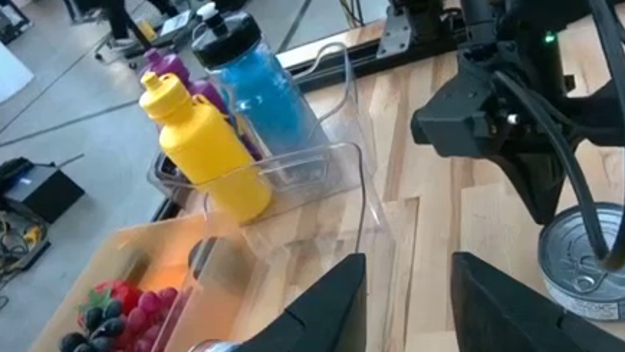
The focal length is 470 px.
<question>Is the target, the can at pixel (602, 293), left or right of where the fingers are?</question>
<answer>right</answer>
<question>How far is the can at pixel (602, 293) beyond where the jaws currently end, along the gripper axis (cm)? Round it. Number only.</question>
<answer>17</answer>
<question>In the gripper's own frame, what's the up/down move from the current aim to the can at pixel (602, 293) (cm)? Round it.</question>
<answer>12 down</answer>
